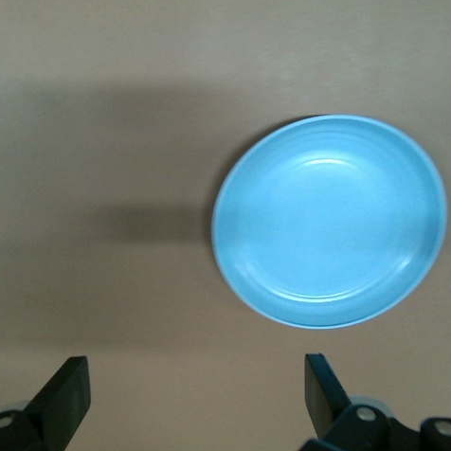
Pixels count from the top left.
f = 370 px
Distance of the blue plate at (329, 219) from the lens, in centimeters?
around 33.2 cm
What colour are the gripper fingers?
The gripper fingers are black.
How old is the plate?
Can't tell from the photo.
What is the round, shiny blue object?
A plate.
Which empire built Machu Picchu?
The Inca Empire.
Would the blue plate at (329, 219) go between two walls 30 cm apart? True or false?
true
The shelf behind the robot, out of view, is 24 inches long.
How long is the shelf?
The shelf is 24 inches long.
